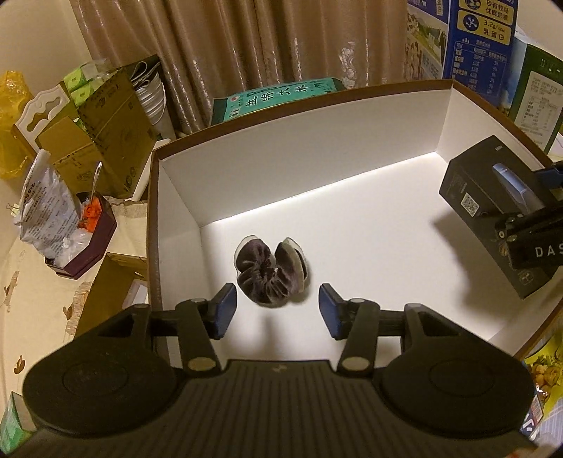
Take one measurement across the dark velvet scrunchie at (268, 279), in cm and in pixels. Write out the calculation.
Actual size: about 5.8 cm
Opposite edges: (237, 269), (306, 274)
Size in pixels = sqrt((306 - 237)^2 + (274 - 269)^2) = 69 px
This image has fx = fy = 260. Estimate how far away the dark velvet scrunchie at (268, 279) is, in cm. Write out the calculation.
Depth = focal length * actual size / size in pixels = 260 * 5.8 / 69 = 21.9 cm
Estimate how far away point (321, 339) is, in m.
0.201
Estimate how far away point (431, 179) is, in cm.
28.2
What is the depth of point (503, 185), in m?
0.143
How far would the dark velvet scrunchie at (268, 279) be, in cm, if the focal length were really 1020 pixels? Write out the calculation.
Depth = focal length * actual size / size in pixels = 1020 * 5.8 / 69 = 85.7 cm
